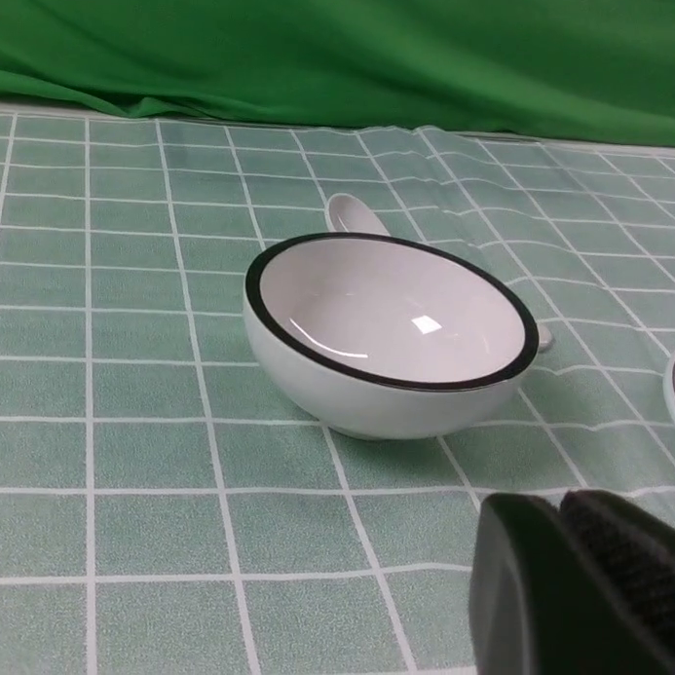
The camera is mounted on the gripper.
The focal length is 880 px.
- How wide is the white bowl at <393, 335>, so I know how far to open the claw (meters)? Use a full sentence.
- The width across the white bowl at <393, 335> works out to 0.110 m.
